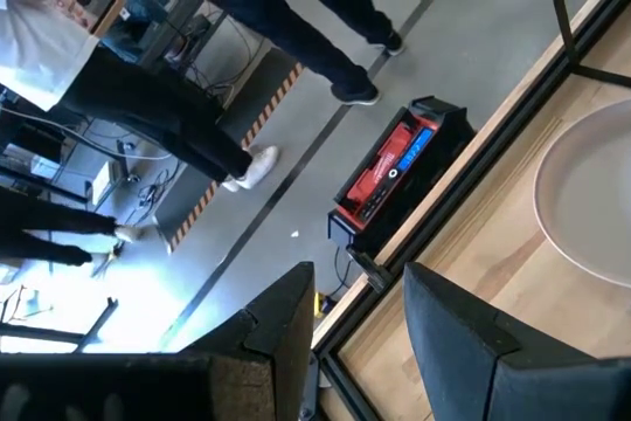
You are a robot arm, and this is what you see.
Right now, the beige plate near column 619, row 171 is 371 millimetres from the gripper tips.
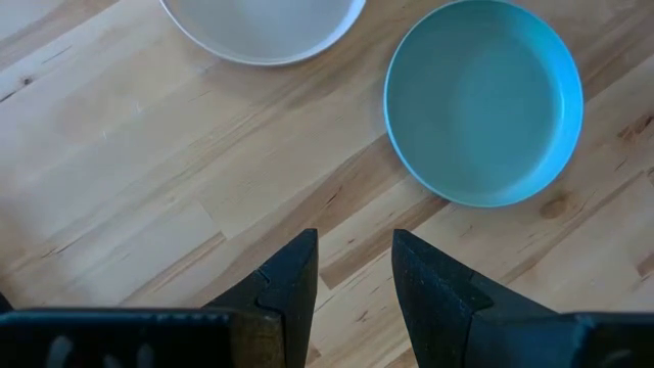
Right now, the teal plate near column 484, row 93 is 269 millimetres from the gripper tips.
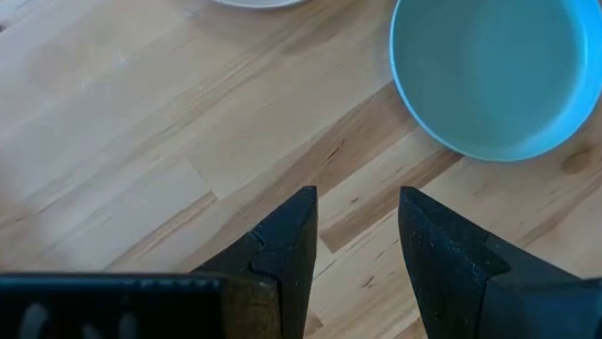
Right now, the teal plate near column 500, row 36 is 269 millimetres from the gripper tips.
